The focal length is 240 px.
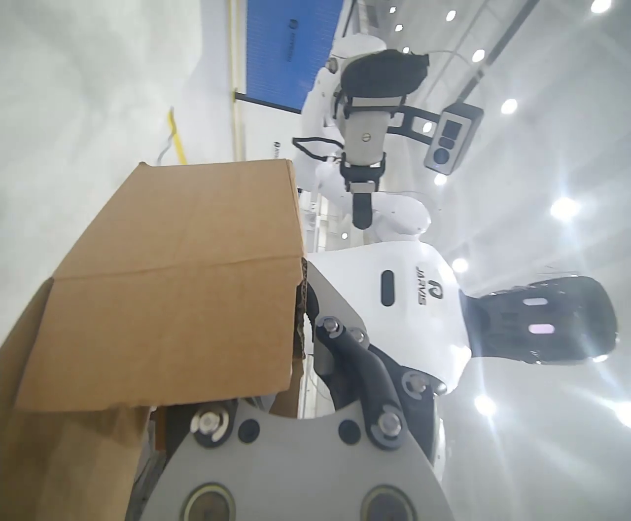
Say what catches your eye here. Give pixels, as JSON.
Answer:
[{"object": "carton panel", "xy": [173, 295]}]

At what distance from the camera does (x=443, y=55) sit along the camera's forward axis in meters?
4.678

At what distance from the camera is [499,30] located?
3.630 metres

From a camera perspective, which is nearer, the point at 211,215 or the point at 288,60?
the point at 211,215

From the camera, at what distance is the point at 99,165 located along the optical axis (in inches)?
10.97

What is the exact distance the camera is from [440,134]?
0.798 feet

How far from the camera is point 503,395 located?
340.8 centimetres

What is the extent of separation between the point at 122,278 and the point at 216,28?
2.926 meters

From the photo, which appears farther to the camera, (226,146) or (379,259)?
(226,146)

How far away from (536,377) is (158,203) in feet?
15.787

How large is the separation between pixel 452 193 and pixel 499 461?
184.97 inches

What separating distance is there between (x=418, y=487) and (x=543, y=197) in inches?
199.95

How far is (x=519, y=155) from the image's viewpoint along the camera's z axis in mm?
3671

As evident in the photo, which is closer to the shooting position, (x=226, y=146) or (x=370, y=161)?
(x=370, y=161)

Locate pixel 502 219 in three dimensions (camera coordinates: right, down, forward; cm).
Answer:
(342.6, -78.1, 386.3)

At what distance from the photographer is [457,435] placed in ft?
12.670

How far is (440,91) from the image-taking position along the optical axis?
16.084ft

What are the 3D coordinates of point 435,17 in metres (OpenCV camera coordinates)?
(2.943, -5.447, 4.683)
